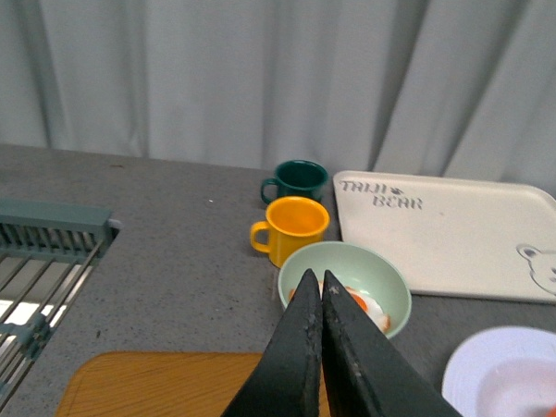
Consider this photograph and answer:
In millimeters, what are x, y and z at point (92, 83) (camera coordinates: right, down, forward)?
(-303, -205, 604)

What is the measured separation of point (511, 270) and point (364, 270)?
0.743 feet

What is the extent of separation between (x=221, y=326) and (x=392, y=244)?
26.6 centimetres

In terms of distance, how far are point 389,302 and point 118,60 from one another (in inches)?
21.16

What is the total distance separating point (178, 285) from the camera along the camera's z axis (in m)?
0.435

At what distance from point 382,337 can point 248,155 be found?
602 millimetres

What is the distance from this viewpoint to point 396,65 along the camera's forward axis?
22.04 inches

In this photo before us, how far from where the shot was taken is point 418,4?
0.514 m

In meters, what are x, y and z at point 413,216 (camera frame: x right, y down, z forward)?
(0.212, 0.013, 0.573)

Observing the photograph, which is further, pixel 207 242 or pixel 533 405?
pixel 207 242

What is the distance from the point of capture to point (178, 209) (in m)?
0.560

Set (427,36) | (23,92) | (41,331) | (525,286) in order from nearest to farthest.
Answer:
(41,331), (525,286), (427,36), (23,92)

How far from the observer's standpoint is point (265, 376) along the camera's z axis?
63 mm

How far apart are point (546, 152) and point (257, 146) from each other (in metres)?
0.484

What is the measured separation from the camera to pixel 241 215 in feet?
1.820

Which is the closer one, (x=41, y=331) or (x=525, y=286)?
(x=41, y=331)

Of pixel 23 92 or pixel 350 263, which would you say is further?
pixel 23 92

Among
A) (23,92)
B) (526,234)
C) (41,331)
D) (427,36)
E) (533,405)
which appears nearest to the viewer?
(533,405)

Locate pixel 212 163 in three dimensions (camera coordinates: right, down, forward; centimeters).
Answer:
(-12.0, -8.3, 67.7)

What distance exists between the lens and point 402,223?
0.558 meters

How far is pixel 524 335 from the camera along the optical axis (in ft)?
1.216

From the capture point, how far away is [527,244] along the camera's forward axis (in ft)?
1.764

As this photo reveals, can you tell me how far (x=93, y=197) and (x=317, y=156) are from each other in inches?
14.70
